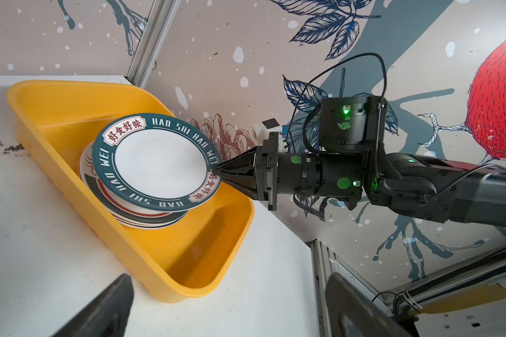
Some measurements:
(1) At which pixel can you see the bin, and how far away, in centimeters?
Solution: (67, 94), 31.4 centimeters
(2) Can the camera see the lettered plate right now?
Solution: yes
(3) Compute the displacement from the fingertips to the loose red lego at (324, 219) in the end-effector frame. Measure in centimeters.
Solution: not in frame
